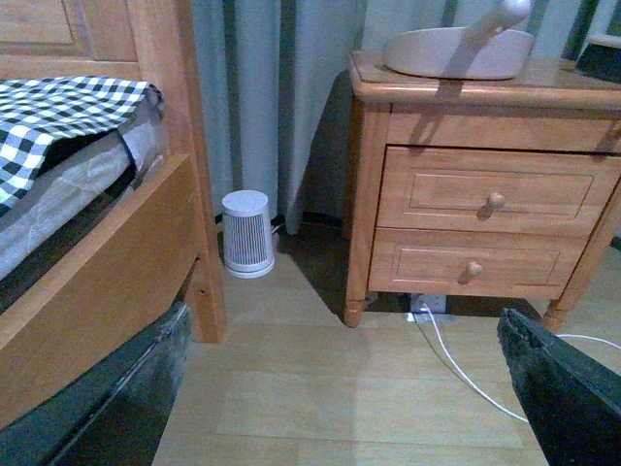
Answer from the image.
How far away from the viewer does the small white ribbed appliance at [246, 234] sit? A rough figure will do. The small white ribbed appliance at [246, 234] appears at a camera distance of 945 millimeters.
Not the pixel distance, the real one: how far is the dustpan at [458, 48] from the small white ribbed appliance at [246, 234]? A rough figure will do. The distance separating the dustpan at [458, 48] and the small white ribbed appliance at [246, 234] is roughly 598 millimeters.
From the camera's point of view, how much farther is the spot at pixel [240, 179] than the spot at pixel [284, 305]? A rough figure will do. Behind the spot at pixel [284, 305], at a greater camera distance, sits the spot at pixel [240, 179], by 159 millimeters.
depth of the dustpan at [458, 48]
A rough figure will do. Looking through the camera, the dustpan at [458, 48] is about 557 millimeters away.
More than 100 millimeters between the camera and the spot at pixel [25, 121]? Yes.
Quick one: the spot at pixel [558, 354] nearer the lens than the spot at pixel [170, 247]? Yes.
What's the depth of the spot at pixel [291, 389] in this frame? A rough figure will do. By my estimate, the spot at pixel [291, 389] is 722 millimeters from the camera.
